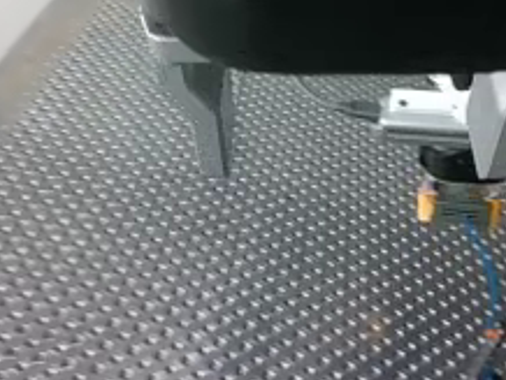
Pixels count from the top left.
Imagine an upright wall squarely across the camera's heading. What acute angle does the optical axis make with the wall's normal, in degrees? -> Roughly 41 deg.
